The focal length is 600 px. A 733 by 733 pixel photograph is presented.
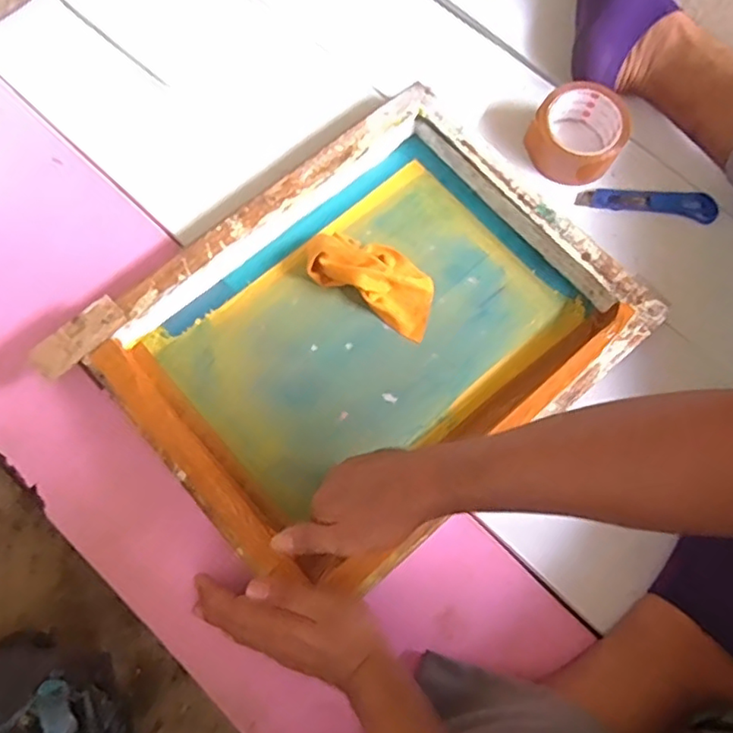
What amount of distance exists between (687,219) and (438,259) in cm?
27.9

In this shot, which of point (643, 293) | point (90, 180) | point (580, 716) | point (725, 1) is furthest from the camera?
point (725, 1)

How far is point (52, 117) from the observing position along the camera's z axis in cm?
66.3

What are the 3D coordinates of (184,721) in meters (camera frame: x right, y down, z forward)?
(-0.160, 0.312, 0.527)

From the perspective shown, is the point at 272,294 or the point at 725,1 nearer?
the point at 272,294

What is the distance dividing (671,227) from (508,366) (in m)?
0.26

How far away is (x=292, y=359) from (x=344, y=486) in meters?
0.16

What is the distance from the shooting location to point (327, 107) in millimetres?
698

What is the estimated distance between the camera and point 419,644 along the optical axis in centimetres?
54.3

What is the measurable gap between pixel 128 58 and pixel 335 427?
0.48 meters

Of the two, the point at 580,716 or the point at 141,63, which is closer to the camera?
the point at 580,716

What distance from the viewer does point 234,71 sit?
688 millimetres

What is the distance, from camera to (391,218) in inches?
25.29

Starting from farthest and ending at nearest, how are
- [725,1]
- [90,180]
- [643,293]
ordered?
[725,1], [90,180], [643,293]

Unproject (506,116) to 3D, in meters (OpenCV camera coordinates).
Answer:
(0.159, -0.284, 0.681)

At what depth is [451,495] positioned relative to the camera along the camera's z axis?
424 millimetres

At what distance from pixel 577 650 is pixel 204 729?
0.34 meters

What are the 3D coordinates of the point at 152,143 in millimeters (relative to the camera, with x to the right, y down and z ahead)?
(-236, -246, 660)

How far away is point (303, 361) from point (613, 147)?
388 millimetres

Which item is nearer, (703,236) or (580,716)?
(580,716)

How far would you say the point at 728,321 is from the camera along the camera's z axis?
0.62 meters

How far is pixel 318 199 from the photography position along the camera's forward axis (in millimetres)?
617

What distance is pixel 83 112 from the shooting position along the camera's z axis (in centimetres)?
66.8
